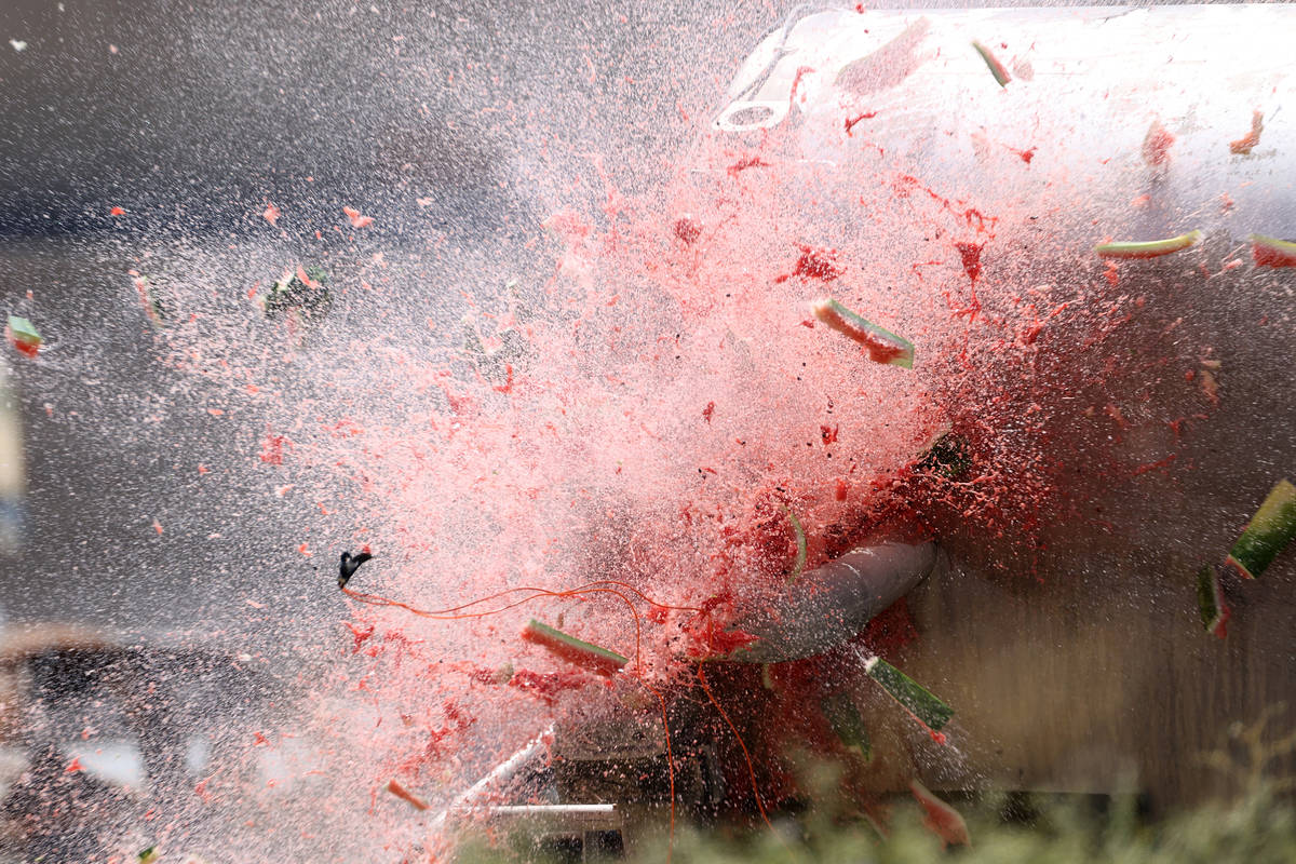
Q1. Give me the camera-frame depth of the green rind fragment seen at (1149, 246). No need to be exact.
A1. Approx. 62 cm

